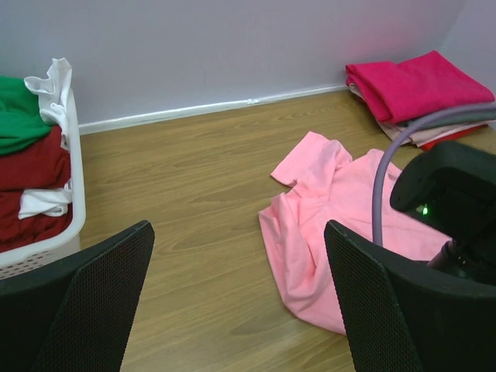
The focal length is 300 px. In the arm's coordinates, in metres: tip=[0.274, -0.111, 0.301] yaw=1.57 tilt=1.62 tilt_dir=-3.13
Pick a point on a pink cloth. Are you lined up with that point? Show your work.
Pink cloth: pixel (331, 185)
Where the gripper would land, going straight down: (227, 368)
Offset right in the image ≈ 0.176 m
Offset up in the image ≈ 0.302 m
Image right, in the arm's axes = (cos(yaw), sin(yaw)) = (cos(1.57), sin(1.57)) = (0.001, 1.000)
Image up, in the arm's axes = (-sin(yaw), cos(yaw)) = (-1.000, 0.001)
Move = offset right × image right + offset up × image up = 0.176 × (0.001, 1.000) + 0.302 × (-1.000, 0.001) = (-0.302, 0.176) m
Target = tip + move = (0.274, -0.111) + (-0.302, 0.176) = (-0.028, 0.065) m
Distance to move = √((-0.302)² + 0.176²) = 0.350 m
Lined up (within 0.02 m)? 0.350 ≥ 0.02, so no
